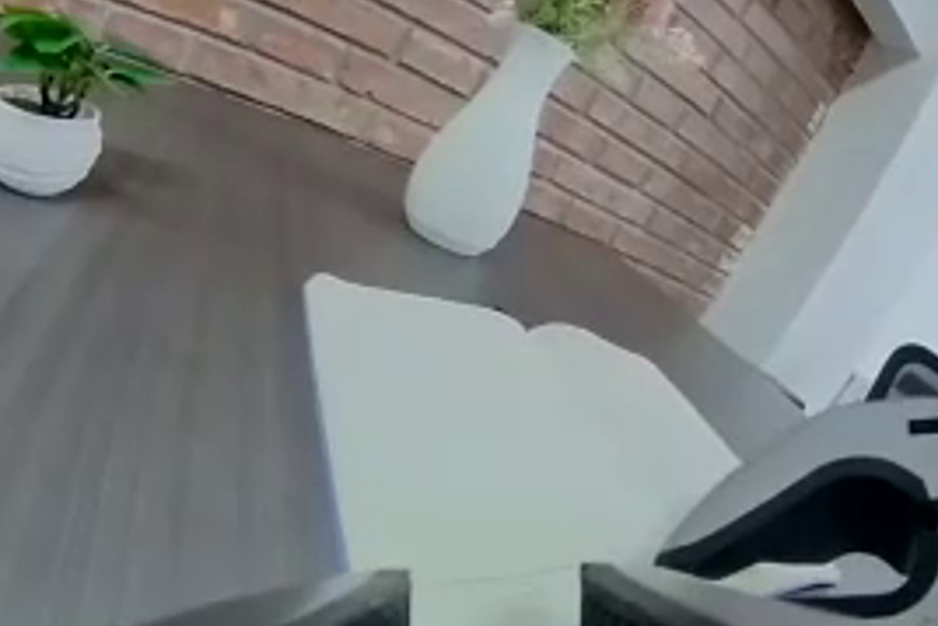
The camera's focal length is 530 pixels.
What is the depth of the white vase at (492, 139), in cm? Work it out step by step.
Actual size ≈ 8.0 cm
Edges: (453, 119), (534, 160)
Size in pixels = √((534 - 453)² + (160 - 119)²) = 91 px
Depth = focal length · actual size / size in pixels = 530 · 8.0 / 91 = 46.6 cm
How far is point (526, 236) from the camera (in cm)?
68.9
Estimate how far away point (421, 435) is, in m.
0.211
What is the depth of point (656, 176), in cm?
92.0
